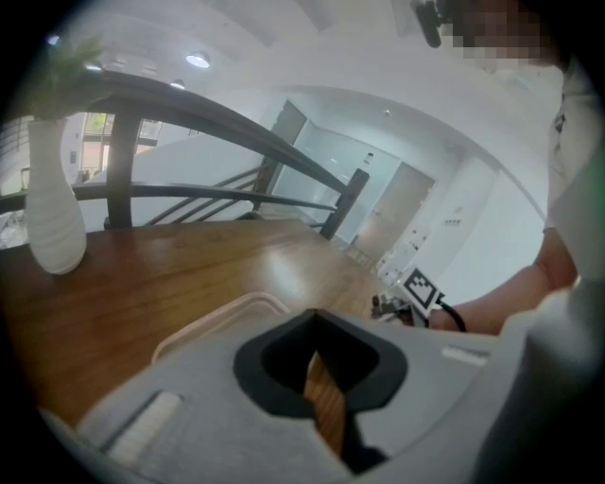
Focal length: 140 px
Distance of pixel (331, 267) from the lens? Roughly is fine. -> 48cm
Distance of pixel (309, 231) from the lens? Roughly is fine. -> 68cm
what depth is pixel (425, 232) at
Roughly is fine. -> 237cm
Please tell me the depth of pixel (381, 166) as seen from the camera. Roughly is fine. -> 320cm
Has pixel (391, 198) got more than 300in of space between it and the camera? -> No
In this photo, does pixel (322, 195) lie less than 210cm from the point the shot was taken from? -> No
